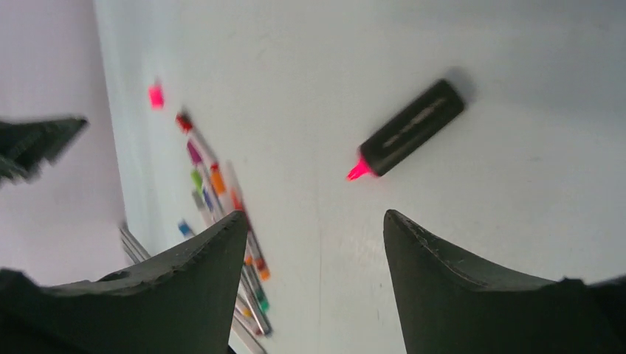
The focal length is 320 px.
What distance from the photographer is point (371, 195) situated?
247 mm

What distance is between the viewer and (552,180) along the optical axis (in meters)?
0.163

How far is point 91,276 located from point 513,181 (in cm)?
107.2

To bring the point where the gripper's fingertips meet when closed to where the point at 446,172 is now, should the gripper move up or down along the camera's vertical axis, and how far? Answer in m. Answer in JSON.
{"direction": "up", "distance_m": 0.021}

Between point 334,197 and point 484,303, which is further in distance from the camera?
point 334,197

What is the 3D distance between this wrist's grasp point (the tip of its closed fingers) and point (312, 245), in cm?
16.5

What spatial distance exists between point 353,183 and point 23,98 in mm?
782

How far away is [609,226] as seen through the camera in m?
0.151

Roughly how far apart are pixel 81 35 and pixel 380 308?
2.753 feet

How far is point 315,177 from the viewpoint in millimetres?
286

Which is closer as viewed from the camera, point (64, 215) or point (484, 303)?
point (484, 303)

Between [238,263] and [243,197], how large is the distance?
25.1cm

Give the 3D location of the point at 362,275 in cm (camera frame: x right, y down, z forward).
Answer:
(4.0, 8.3, 26.9)

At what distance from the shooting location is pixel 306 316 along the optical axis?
339 millimetres

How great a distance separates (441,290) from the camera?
80 millimetres

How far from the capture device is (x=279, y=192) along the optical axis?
0.327 m

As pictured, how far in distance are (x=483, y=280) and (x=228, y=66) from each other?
13.47 inches

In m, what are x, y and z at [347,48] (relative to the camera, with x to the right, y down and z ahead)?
(0.023, -0.096, 0.236)

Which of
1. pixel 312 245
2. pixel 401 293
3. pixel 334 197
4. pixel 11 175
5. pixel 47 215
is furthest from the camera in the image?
pixel 47 215

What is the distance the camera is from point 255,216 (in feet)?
1.213

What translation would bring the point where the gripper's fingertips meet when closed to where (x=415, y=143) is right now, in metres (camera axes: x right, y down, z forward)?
(0.063, -0.039, 0.051)

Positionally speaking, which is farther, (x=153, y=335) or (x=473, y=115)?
(x=473, y=115)

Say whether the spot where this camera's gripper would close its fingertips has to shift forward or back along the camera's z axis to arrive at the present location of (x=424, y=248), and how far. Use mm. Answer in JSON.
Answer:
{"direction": "back", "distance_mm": 55}

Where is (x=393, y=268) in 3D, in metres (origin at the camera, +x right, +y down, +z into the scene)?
(0.032, 0.037, 0.130)

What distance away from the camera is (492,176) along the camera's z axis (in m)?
0.183

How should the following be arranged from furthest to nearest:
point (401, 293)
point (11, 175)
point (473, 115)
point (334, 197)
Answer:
point (11, 175), point (334, 197), point (473, 115), point (401, 293)

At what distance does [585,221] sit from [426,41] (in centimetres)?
13.0
